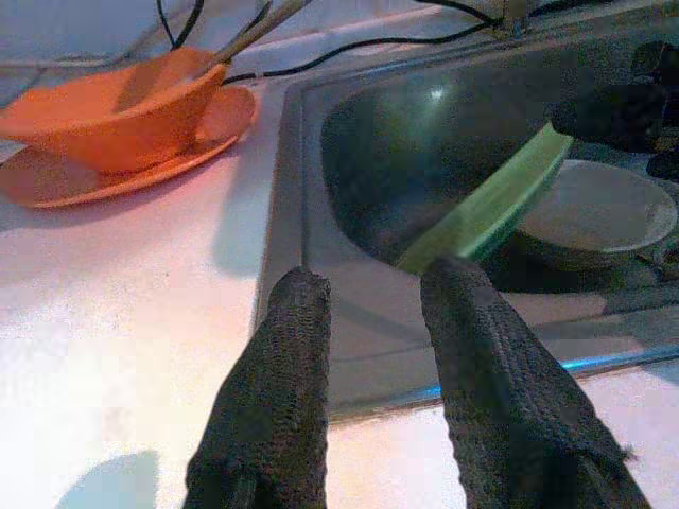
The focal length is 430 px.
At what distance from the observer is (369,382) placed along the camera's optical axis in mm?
156

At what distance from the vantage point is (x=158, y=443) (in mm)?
156

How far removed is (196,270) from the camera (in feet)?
0.76

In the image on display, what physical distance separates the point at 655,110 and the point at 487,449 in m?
0.19

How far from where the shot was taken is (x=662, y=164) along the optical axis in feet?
0.64

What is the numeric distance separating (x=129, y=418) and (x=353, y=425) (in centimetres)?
8.8

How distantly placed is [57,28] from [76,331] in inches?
16.46

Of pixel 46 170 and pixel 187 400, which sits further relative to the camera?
pixel 46 170

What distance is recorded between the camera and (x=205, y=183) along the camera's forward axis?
1.030 feet

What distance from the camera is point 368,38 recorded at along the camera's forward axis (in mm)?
498

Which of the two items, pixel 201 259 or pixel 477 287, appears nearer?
pixel 477 287

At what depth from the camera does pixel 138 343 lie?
0.634ft

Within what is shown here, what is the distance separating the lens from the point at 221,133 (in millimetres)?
363

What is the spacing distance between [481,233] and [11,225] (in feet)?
1.09

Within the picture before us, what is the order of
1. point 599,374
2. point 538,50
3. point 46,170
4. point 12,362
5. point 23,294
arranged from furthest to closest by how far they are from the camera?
1. point 538,50
2. point 46,170
3. point 23,294
4. point 12,362
5. point 599,374

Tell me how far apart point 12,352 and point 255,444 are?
0.21m

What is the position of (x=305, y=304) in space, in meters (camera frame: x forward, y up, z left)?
(0.084, -0.009, 0.007)

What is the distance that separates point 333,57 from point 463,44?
15.0 centimetres

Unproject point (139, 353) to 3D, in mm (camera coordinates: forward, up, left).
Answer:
(189, -42, 90)

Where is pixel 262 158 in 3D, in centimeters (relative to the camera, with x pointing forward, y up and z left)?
(33.4, 7.8, 6.2)

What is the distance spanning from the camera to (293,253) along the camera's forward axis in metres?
0.23

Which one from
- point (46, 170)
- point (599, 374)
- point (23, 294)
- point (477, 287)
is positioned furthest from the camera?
point (46, 170)

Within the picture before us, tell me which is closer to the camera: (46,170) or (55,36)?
(46,170)
